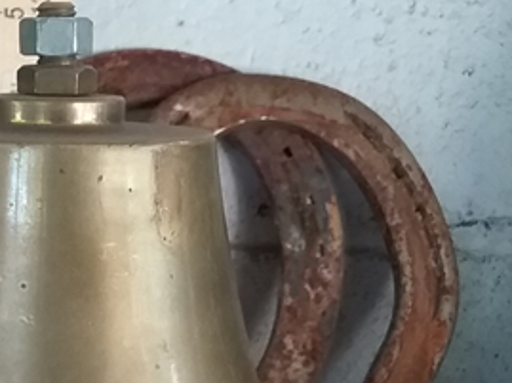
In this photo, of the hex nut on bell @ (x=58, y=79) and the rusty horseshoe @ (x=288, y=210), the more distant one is the rusty horseshoe.
